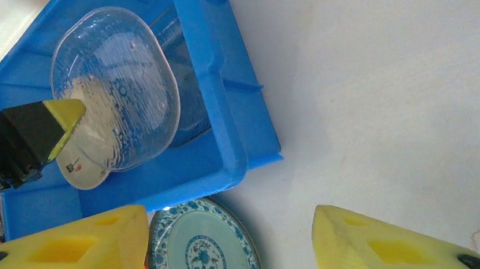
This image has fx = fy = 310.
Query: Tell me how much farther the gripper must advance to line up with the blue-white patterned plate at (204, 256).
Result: About 146 mm
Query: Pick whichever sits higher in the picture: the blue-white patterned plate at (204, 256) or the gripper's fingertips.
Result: The gripper's fingertips
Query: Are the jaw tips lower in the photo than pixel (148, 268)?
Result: No
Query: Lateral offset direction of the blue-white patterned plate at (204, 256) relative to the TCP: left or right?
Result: Left
